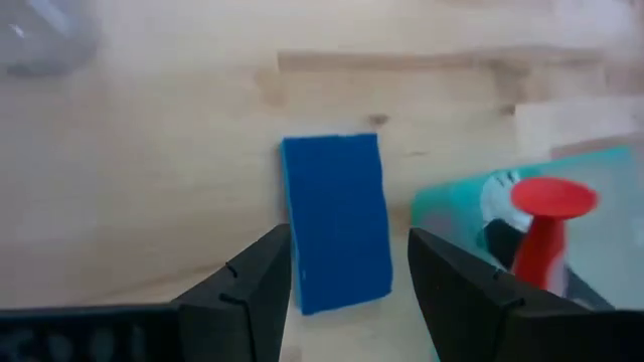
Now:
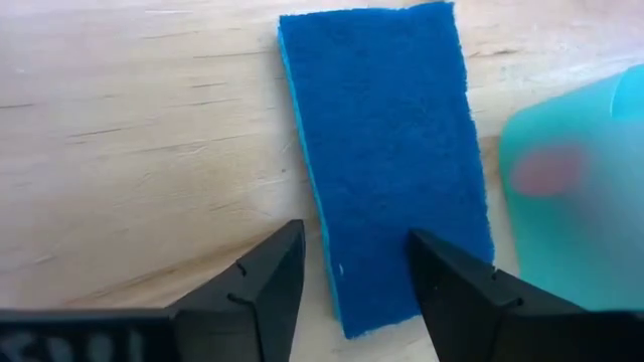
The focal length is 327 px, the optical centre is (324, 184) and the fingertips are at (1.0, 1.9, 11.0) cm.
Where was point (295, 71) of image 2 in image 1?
[290, 169]
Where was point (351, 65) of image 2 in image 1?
[321, 164]
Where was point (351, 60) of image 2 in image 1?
[322, 161]
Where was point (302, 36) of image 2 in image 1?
[296, 150]
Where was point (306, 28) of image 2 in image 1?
[298, 145]
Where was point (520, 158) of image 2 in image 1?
[423, 216]
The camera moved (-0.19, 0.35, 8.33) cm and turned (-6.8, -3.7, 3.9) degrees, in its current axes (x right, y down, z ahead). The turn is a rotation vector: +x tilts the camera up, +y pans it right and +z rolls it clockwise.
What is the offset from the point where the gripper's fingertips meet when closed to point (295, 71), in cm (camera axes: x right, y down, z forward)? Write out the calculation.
In image 1: (290, 169)
Lens distortion: small
Corrected for the turn = (290, 169) rotated by (6.8, 3.7, -3.9) degrees = (309, 132)
Shift in y = 132 - 71 = 61 px
Pixels from centre = 132 - 184 = -52 px
Depth = (focal length * move down - pixels from centre * move ahead) / shift = (327 * 0.35 - (-52) * 8.33) / 61 = (114.45 - (-433.16)) / 61 = 547.61 / 61 = 9.0 cm
Right of the camera = (x - centre x) * depth / focal length = (295 - 324) * 9.0 / 327 = -0.8 cm
Down from the camera = (y - centre y) * depth / focal length = (71 - 184) * 9.0 / 327 = -3.1 cm
Offset = (right, down, depth) - fingertips = (-0.8, -3.1, 9.0) - (1.0, 1.9, 11.0) = (-1.8, -5.0, -2.0) cm
Would the fingertips close on that exact spot? no
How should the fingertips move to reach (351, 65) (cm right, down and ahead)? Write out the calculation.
In image 1: (321, 164)
Lens distortion: small
Corrected for the turn = (321, 164) rotated by (6.8, 3.7, -3.9) degrees = (340, 124)
Shift in y = 124 - 65 = 59 px
Pixels from centre = 124 - 184 = -60 px
Depth = (focal length * move down - pixels from centre * move ahead) / shift = (327 * 0.35 - (-60) * 8.33) / 59 = (114.45 - (-499.8)) / 59 = 614.25 / 59 = 10.4 cm
Right of the camera = (x - centre x) * depth / focal length = (351 - 324) * 10.4 / 327 = 0.9 cm
Down from the camera = (y - centre y) * depth / focal length = (65 - 184) * 10.4 / 327 = -3.8 cm
Offset = (right, down, depth) - fingertips = (0.9, -3.8, 10.4) - (1.0, 1.9, 11.0) = (-0.1, -5.7, -0.6) cm
Would the fingertips close on that exact spot? no
